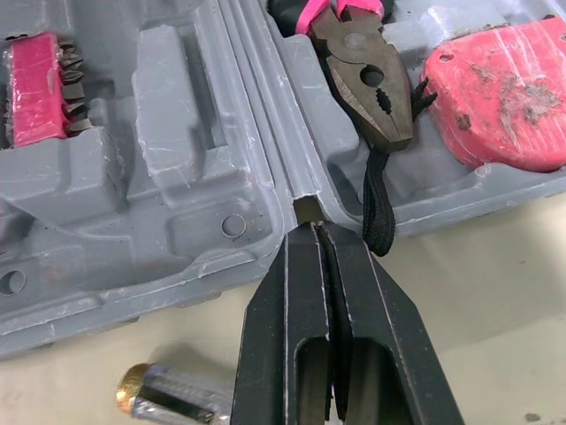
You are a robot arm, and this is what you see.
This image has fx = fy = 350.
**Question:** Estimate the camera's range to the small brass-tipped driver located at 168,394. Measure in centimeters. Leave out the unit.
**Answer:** 10.5

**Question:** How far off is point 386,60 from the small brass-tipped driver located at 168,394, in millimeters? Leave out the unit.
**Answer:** 135

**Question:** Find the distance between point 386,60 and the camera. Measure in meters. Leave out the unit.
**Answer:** 0.125

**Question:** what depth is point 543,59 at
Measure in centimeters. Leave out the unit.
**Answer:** 12.1

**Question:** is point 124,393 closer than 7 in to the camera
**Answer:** yes

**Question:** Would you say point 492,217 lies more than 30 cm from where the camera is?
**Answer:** no

